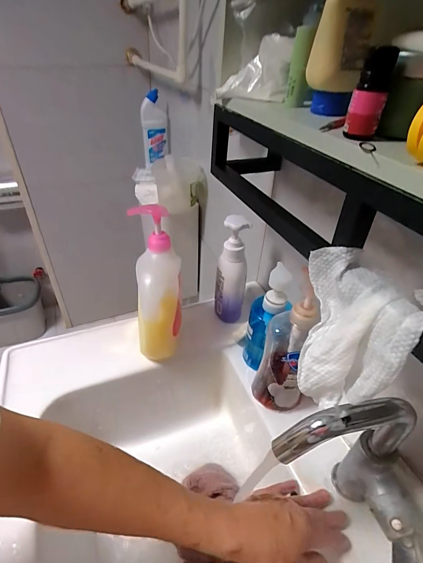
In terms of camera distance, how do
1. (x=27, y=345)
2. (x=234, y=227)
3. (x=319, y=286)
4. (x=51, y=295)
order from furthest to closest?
1. (x=51, y=295)
2. (x=27, y=345)
3. (x=234, y=227)
4. (x=319, y=286)

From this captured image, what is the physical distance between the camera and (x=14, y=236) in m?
1.519

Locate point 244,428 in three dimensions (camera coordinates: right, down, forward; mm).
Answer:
(61, 272, 586)

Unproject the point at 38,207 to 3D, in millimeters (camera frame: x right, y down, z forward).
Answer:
(-766, -327, 1396)

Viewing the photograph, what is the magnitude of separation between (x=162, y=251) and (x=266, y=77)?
10.79 inches

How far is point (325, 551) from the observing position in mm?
346

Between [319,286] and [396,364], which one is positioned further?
[319,286]

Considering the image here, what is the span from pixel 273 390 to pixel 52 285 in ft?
5.272

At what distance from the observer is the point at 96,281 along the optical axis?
71.54 inches

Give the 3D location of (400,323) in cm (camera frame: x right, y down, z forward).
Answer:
(13.5, 3.0, 22.6)

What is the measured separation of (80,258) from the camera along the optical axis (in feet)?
5.529

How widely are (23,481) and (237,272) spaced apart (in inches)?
16.55

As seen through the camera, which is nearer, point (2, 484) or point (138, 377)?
point (2, 484)

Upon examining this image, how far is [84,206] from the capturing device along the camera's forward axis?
143.2cm

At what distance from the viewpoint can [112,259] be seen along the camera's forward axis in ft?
5.728

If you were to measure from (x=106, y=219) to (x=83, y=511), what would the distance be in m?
1.413

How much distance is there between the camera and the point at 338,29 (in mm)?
274

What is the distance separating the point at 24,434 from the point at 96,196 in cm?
127.9

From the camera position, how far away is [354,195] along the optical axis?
24.9 centimetres

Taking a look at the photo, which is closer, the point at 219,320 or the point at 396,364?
the point at 396,364

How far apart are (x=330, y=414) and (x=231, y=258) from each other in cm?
32.8

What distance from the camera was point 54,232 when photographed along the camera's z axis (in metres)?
1.531

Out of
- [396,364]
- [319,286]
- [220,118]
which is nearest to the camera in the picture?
[396,364]
